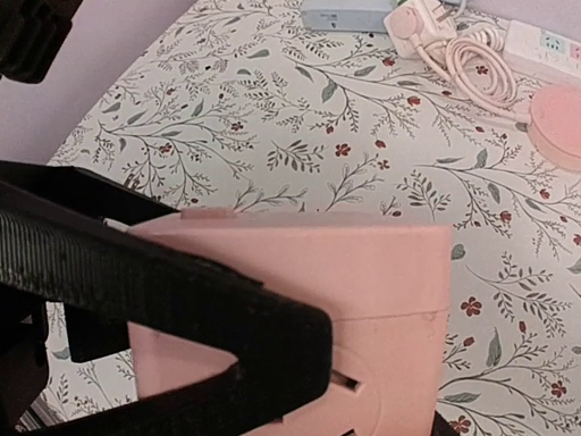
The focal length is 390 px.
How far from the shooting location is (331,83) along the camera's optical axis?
441mm

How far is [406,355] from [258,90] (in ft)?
1.441

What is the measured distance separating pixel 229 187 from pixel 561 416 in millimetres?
373

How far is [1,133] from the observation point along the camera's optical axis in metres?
0.444

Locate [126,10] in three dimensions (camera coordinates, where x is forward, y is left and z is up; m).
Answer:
(0.560, 0.280, 0.357)

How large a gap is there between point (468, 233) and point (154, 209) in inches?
11.23

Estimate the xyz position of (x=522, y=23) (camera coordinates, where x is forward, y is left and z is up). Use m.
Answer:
(0.400, -0.303, 0.255)

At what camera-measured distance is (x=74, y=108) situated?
546 mm

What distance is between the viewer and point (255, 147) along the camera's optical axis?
0.414 meters

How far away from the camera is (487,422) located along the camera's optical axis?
9.48 inches

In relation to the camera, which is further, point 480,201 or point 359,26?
point 359,26

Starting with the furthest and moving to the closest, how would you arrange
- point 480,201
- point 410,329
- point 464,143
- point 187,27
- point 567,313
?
point 187,27
point 464,143
point 480,201
point 567,313
point 410,329

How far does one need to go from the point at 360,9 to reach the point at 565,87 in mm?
267

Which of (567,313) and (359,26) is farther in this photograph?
(359,26)

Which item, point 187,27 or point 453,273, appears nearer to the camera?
point 453,273

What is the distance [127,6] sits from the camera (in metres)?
0.557

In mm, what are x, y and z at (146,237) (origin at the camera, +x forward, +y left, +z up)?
(58, 22, -3)

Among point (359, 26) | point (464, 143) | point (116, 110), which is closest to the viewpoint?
point (464, 143)

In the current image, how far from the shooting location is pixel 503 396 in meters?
0.247

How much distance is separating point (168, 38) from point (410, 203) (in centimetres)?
48.3

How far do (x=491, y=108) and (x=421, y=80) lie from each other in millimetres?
97

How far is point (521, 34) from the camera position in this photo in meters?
0.390

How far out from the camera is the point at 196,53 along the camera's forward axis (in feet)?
1.742
